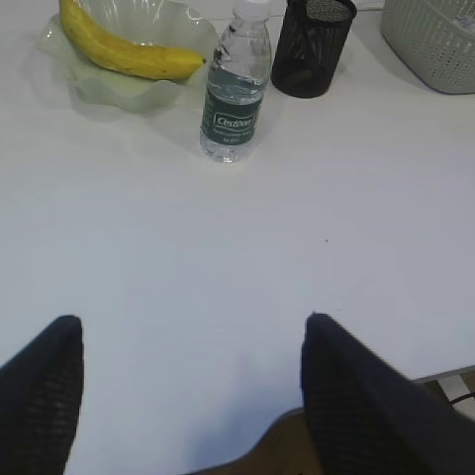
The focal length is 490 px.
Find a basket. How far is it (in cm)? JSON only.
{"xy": [457, 61], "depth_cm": 61.8}
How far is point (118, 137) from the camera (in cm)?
56.1
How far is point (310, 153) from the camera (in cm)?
56.5
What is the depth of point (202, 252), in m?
0.465
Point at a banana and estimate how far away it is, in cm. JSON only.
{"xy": [115, 53], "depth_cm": 61.3}
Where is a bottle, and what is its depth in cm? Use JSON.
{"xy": [241, 58], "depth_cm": 45.2}
